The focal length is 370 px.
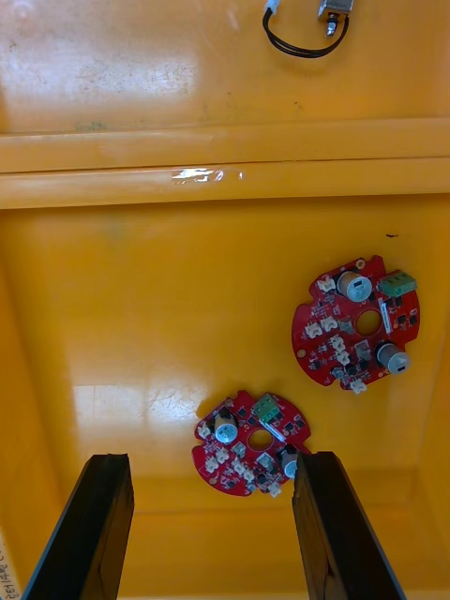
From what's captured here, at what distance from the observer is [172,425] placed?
0.941ft

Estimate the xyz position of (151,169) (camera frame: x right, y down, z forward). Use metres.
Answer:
(-0.028, -0.053, 0.160)

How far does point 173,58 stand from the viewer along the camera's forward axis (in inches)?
7.89

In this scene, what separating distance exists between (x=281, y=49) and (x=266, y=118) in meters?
0.04

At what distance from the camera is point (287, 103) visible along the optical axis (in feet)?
0.68

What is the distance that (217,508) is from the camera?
0.32 m

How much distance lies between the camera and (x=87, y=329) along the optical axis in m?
0.26

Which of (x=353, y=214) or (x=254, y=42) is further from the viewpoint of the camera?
(x=353, y=214)

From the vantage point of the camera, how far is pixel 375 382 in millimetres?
272

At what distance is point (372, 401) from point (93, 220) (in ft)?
0.78

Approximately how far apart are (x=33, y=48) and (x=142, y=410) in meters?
0.24

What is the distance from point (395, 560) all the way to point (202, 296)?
25.9 cm

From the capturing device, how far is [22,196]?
164 millimetres

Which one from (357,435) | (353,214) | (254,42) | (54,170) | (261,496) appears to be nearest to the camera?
(54,170)

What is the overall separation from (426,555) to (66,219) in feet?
1.20

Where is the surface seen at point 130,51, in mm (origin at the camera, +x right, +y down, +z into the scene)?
(-47, -131, 199)

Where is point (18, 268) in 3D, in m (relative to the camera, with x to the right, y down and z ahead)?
(-0.132, -0.015, 0.244)

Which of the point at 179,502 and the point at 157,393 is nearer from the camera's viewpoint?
the point at 157,393

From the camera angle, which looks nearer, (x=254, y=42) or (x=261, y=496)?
(x=254, y=42)

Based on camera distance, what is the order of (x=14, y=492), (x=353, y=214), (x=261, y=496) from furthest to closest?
1. (x=261, y=496)
2. (x=14, y=492)
3. (x=353, y=214)

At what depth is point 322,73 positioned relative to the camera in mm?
202

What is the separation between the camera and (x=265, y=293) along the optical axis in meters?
0.25

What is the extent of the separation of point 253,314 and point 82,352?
126mm
